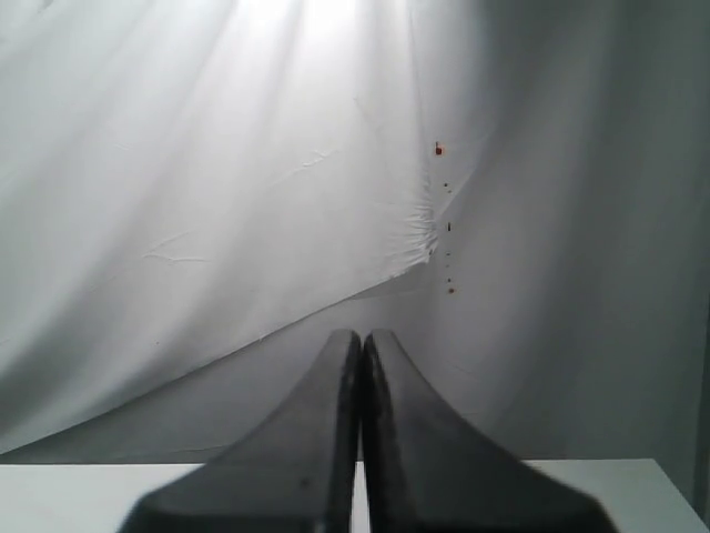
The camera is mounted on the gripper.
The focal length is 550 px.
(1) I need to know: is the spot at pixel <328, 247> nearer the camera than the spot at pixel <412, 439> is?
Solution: no
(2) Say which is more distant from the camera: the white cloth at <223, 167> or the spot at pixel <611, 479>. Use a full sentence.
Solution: When the white cloth at <223, 167> and the spot at pixel <611, 479> are compared by camera distance, the farther is the white cloth at <223, 167>.
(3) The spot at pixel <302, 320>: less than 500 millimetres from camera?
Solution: no
